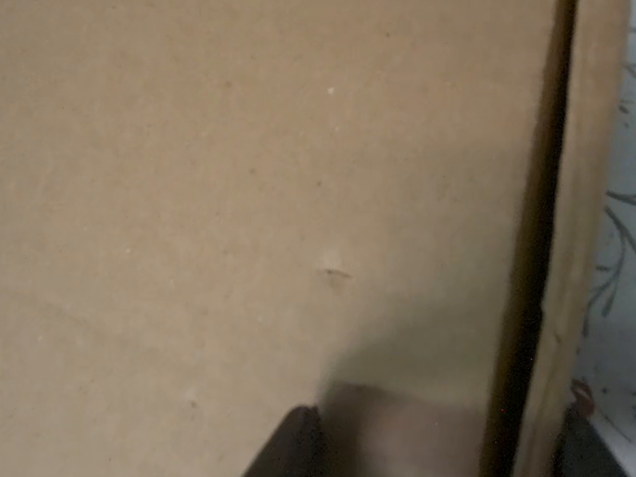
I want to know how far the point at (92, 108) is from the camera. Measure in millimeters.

approx. 142 mm

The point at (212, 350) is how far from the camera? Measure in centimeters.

approx. 11.9 cm

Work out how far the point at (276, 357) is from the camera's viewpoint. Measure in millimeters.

approx. 110 mm

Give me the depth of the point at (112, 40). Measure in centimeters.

approx. 13.9 cm

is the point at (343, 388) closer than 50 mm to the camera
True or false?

false

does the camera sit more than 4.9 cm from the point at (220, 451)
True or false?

true

